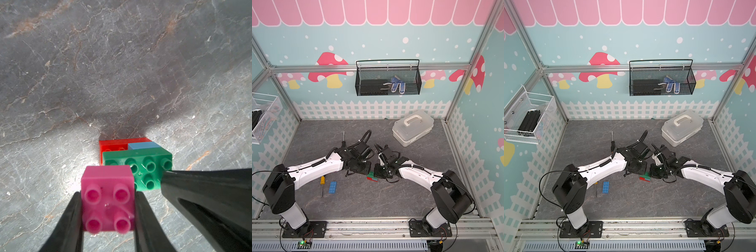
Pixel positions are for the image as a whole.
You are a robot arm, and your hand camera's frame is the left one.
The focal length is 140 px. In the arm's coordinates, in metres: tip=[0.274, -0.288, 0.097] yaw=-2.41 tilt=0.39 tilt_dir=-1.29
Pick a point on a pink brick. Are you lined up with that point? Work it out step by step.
Pink brick: pixel (107, 185)
Going straight down, the gripper lands at: (106, 202)
Offset right in the image ≈ -0.002 m
Offset up in the image ≈ 0.018 m
Image right, in the arm's axes = (cos(yaw), sin(yaw)) = (cos(-2.41), sin(-2.41)) = (-0.744, -0.668)
Image up, in the arm's axes = (-sin(yaw), cos(yaw)) = (0.668, -0.744)
Move = offset right × image right + offset up × image up = -0.002 × (-0.744, -0.668) + 0.018 × (0.668, -0.744) = (0.014, -0.012) m
Target = tip + move = (0.274, -0.288) + (0.014, -0.012) = (0.288, -0.300) m
Length of the move = √(0.014² + (-0.012)²) = 0.018 m
Lined up (within 0.02 m)? 0.018 < 0.02, so yes
